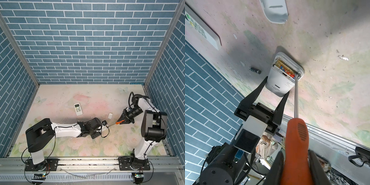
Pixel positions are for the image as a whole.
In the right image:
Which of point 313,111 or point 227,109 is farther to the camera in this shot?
point 227,109

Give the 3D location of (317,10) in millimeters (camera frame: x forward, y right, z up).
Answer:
(99, 39, 74)

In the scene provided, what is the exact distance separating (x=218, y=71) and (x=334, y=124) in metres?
0.808

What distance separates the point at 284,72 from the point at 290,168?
146 millimetres

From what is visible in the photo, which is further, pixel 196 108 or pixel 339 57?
pixel 196 108

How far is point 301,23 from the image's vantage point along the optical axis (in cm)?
11.9

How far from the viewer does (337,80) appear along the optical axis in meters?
0.137

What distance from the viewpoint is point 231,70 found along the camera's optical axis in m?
0.501

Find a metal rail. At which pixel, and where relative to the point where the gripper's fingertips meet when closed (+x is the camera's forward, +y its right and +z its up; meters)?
(336, 140), offset (0.196, 0.165, -0.084)

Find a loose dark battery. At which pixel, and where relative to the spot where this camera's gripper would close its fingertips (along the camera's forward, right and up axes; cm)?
[255, 70], offset (20.6, -7.2, 10.8)

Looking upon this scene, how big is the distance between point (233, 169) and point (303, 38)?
0.234 m

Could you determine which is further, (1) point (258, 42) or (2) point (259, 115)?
(2) point (259, 115)

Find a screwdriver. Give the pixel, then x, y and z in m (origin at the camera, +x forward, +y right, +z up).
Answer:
[296, 144], at (0.075, 0.015, -0.036)

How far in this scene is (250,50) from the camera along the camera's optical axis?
249 mm

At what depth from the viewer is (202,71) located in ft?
2.488

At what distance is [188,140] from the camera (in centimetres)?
74.4

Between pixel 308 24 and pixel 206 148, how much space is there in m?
0.957

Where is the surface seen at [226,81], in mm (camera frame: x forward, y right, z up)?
(831, -354, 70)

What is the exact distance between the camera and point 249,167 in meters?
0.262

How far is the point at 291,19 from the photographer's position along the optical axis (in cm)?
12.5
